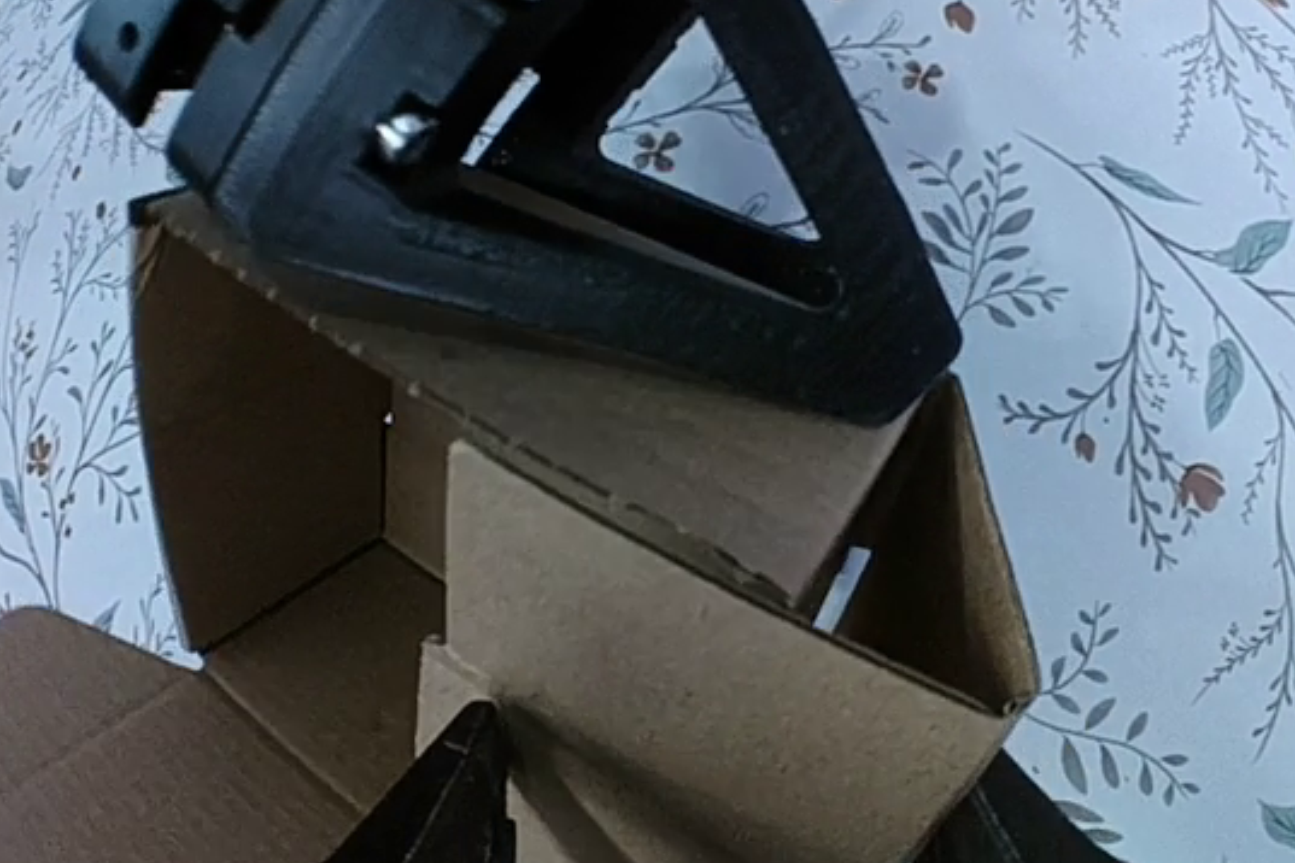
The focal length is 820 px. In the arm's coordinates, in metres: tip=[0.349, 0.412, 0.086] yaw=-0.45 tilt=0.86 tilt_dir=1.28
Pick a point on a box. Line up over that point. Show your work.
Box: at (633, 531)
Where the gripper would land: (707, 740)
Gap right in the image ≈ -0.002 m
Gap up in the image ≈ 0.023 m
Image right, in the arm's axes = (cos(yaw), sin(yaw)) = (cos(-0.45), sin(-0.45)) = (0.900, -0.435)
Image up, in the arm's axes = (-sin(yaw), cos(yaw)) = (0.435, 0.900)
Move = gap right * image right + gap up * image up = -0.002 * (0.900, -0.435) + 0.023 * (0.435, 0.900) = (0.008, 0.022) m
Goal = tip + move = (0.349, 0.412) + (0.008, 0.022) = (0.357, 0.434) m
Distance to move = sqrt(0.008^2 + 0.022^2) = 0.023 m
Lined up already (within 0.02 m)? 0.023 >= 0.02, so no
